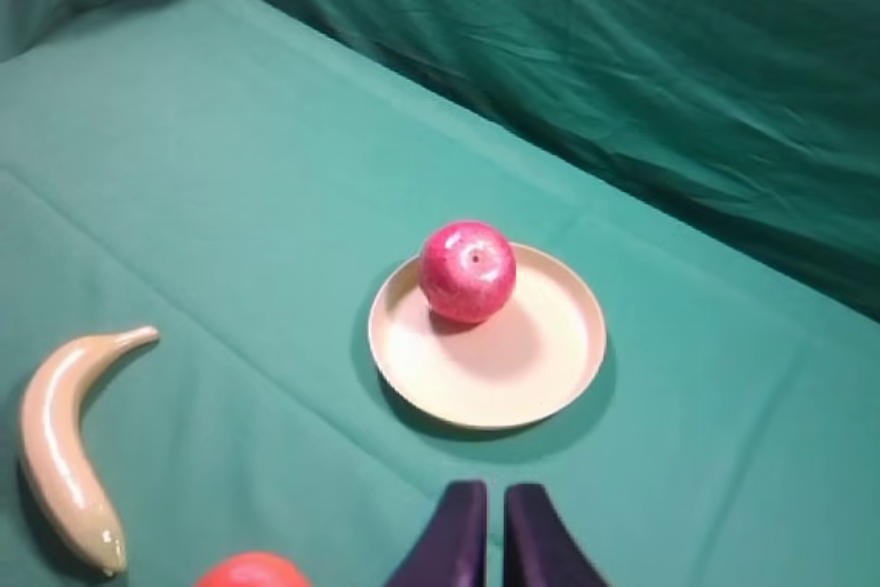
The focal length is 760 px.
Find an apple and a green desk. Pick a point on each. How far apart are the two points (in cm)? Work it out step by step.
Apple: at (467, 269), depth ≈ 54.3 cm
Green desk: at (768, 429), depth ≈ 56.2 cm
Offset in the image plane ≈ 25.0 cm
Depth offset = 56.2 - 54.3 = 1.9 cm
Total distance = √(offset in the image plane² + depth offset²) = √(25.0² + 1.9²) = 25.1 cm
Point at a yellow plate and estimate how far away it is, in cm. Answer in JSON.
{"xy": [532, 377], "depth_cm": 57.6}
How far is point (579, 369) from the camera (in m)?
0.577
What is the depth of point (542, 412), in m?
0.547
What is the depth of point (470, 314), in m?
0.564
